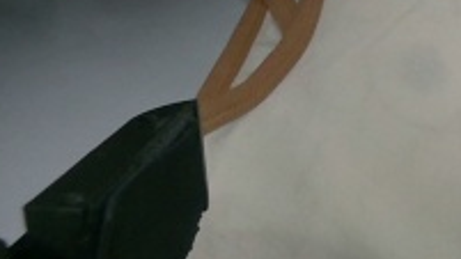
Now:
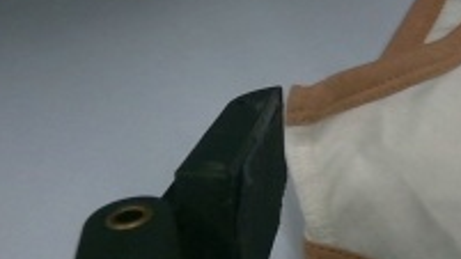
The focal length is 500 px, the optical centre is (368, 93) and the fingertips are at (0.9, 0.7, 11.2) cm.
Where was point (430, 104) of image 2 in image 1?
[228, 145]
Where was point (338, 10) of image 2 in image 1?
[153, 69]
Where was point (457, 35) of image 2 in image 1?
[256, 77]
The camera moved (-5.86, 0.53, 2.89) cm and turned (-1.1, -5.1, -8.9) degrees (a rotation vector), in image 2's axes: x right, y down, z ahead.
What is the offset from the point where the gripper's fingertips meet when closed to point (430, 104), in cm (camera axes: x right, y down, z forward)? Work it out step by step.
Match in image 1: (228, 145)
Lens distortion: small
With the camera's turn undone = (228, 145) rotated by (1.1, 5.1, 8.9) degrees = (270, 116)
Disparity in x = 270 − 430 = -160 px
Pixels from centre = 270 − 368 = -98 px
Depth = (focal length × move right − pixels from centre × move ahead) ÷ disparity = (500 × (-5.86) − (-98) × 2.89) ÷ (-160) = (-2930 − (-283.22)) ÷ (-160) = -2646.78 ÷ (-160) = 16.5 cm
Right of the camera = (x − centre x) × depth ÷ focal length = (430 − 368) × 16.5 ÷ 500 = 2.0 cm
Down from the camera = (y − centre y) × depth ÷ focal length = (104 − 93) × 16.5 ÷ 500 = 0.4 cm
From the fingertips = (right, down, depth) − fingertips = (2.0, 0.4, 16.5) − (0.9, 0.7, 11.2) = (1.1, -0.3, 5.3) cm
Is that point where the fingertips would close? no
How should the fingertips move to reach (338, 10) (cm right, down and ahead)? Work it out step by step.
Match in image 1: (153, 69)
Lens distortion: small
With the camera's turn undone = (153, 69) rotated by (1.1, 5.1, 8.9) degrees = (210, 32)
Disparity in x = 210 − 338 = -128 px
Pixels from centre = 210 − 368 = -158 px
Depth = (focal length × move right − pixels from centre × move ahead) ÷ disparity = (500 × (-5.86) − (-158) × 2.89) ÷ (-128) = (-2930 − (-456.62)) ÷ (-128) = -2473.38 ÷ (-128) = 19.3 cm
Right of the camera = (x − centre x) × depth ÷ focal length = (338 − 368) × 19.3 ÷ 500 = -1.2 cm
Down from the camera = (y − centre y) × depth ÷ focal length = (10 − 93) × 19.3 ÷ 500 = -3.2 cm
From the fingertips = (right, down, depth) − fingertips = (-1.2, -3.2, 19.3) − (0.9, 0.7, 11.2) = (-2.1, -3.9, 8.1) cm
Is that point where the fingertips would close? no
